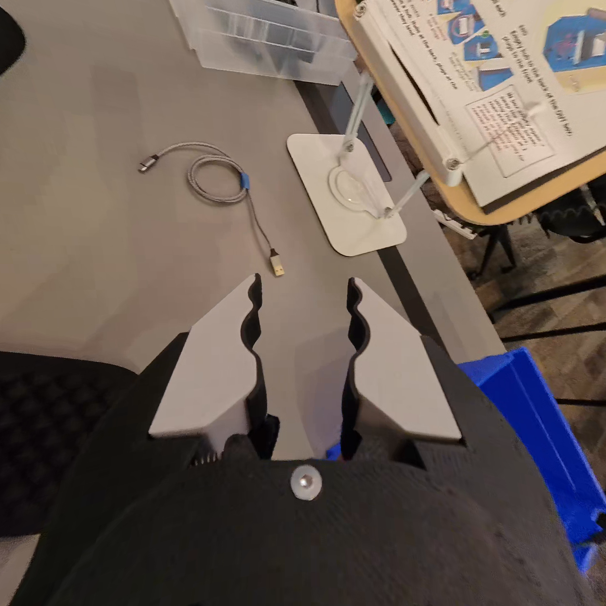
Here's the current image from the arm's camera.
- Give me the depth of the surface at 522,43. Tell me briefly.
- In camera coordinates, the surface at 522,43 has a depth of 24.9 cm.
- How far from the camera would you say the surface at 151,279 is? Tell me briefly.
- The surface at 151,279 appears at a camera distance of 28.9 cm.
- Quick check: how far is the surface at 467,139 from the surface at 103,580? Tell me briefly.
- The surface at 467,139 and the surface at 103,580 are 35.1 cm apart.
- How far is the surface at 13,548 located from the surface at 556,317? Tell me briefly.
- The distance of the surface at 13,548 from the surface at 556,317 is about 276.9 cm.
